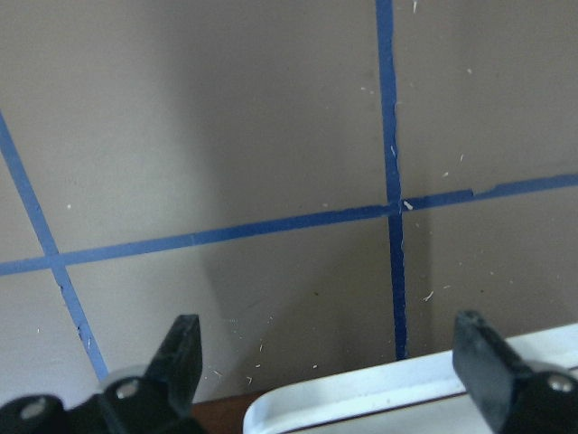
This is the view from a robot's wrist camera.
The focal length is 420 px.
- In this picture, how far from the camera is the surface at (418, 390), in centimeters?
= 21.6
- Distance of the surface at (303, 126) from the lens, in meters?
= 0.267
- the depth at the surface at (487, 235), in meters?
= 0.304
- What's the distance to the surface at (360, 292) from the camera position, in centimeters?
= 31.7
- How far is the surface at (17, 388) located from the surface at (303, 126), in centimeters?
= 30.7
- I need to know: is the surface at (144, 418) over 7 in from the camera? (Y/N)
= N.
